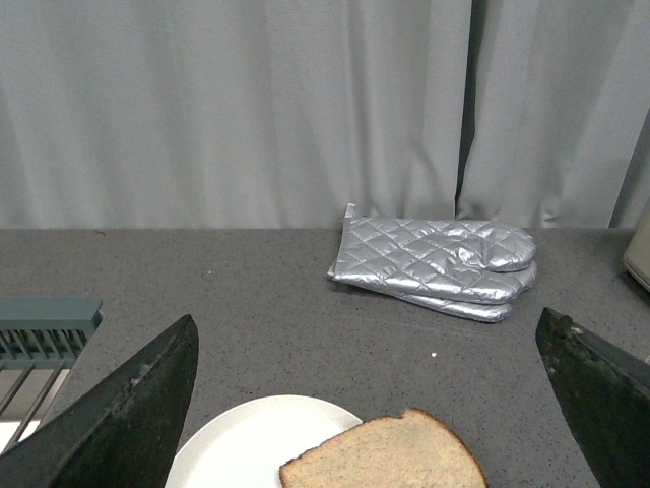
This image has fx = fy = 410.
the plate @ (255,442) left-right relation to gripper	Left.
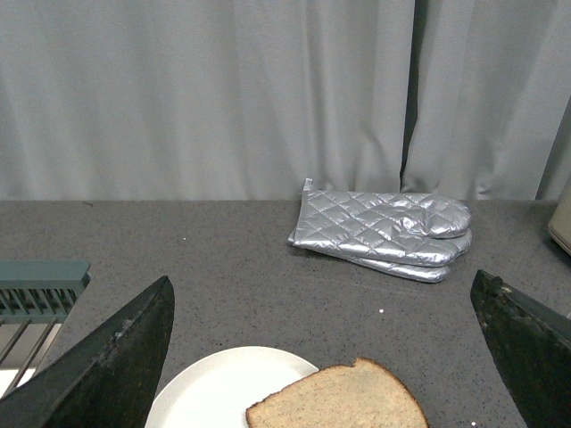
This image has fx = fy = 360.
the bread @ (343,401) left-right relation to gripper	Right.
